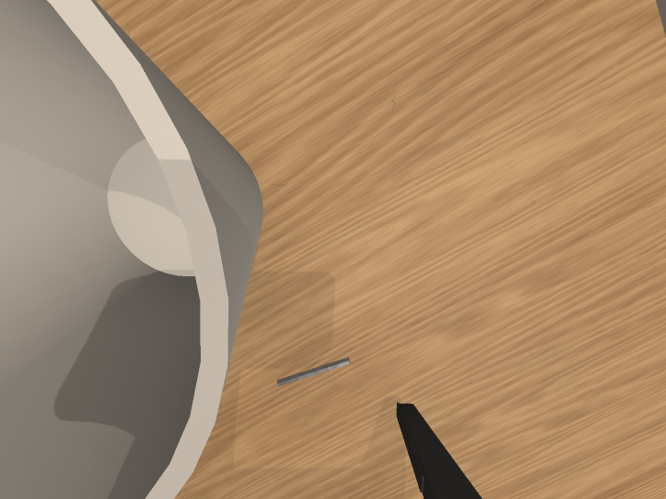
Q: What's the depth to the cup at [110, 261] in millimeters?
A: Its depth is about 118mm.
Q: What's the depth to point [466, 164] in millimeters?
A: Its depth is about 131mm.
Q: What's the depth to point [366, 24] in millimeters?
A: Its depth is about 117mm.
Q: What's the depth to point [284, 355] in millimeters?
A: Its depth is about 147mm.
